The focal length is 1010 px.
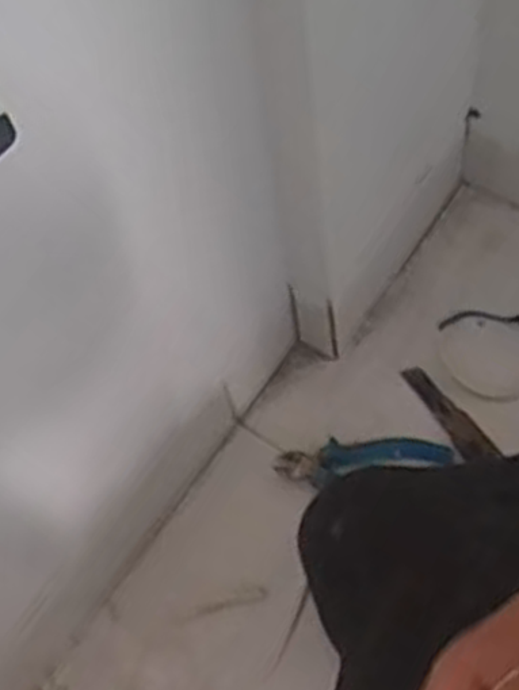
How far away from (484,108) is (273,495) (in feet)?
1.357

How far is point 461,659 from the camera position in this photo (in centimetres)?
29.6

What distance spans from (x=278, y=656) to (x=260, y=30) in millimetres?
497

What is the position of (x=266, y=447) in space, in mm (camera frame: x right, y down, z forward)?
(7, 94, 944)

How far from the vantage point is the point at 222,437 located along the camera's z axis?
0.946m

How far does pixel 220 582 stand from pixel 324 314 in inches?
9.86

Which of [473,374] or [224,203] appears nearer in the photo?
[224,203]

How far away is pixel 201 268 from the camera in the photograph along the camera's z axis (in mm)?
809

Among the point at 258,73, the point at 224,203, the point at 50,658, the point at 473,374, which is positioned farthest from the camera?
the point at 473,374

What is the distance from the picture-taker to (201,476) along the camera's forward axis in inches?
36.82

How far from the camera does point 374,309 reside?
978mm

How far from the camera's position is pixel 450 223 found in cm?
103.3

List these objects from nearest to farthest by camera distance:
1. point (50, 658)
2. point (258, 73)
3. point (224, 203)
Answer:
1. point (258, 73)
2. point (224, 203)
3. point (50, 658)

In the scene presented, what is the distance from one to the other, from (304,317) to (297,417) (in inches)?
3.74

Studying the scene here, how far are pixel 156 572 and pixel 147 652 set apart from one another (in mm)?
76

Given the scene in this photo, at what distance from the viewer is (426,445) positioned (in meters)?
0.909

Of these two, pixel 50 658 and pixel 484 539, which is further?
pixel 50 658

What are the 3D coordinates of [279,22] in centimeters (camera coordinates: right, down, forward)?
(1.3, -19.7, 60.8)

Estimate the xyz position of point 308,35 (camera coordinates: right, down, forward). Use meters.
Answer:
(0.030, -0.189, 0.610)

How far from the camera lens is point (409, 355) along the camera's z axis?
962 millimetres

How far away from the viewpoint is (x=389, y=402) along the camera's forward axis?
0.950 metres

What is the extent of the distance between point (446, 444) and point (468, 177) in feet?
0.961
